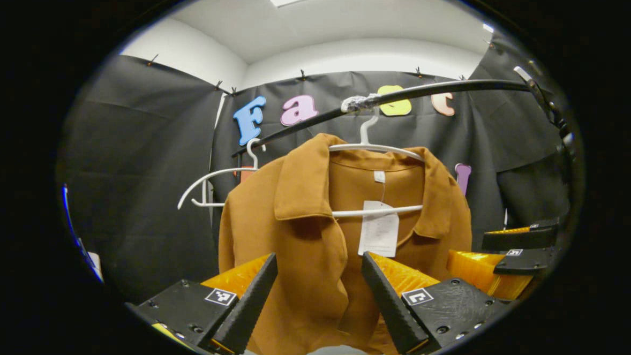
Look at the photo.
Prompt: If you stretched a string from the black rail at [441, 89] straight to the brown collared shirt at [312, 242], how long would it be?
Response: Approx. 10.2 in

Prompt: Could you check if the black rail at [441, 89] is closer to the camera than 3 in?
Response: No

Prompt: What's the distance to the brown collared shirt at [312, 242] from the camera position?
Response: Approx. 7.0 in

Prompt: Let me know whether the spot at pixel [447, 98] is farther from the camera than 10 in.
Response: Yes

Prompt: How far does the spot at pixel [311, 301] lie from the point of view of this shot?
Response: Approx. 6.3 in

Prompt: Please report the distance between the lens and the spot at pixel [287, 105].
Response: Approx. 35.6 in

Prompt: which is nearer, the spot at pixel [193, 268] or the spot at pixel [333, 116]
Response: The spot at pixel [333, 116]

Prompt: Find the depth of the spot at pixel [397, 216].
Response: Approx. 8.0 in

